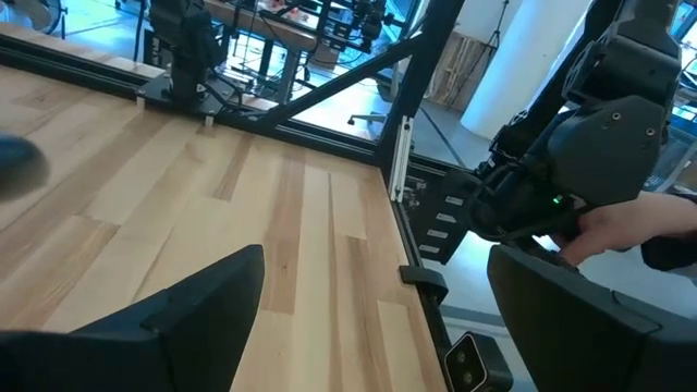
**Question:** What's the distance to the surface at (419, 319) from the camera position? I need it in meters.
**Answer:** 0.37 m

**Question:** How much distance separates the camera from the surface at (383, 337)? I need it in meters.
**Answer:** 0.34 m

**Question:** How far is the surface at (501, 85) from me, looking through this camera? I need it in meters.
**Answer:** 3.74 m

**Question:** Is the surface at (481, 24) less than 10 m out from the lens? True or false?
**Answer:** True

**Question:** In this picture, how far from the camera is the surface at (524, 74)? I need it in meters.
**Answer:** 3.61 m

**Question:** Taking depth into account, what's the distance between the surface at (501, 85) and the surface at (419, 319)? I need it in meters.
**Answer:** 3.93 m

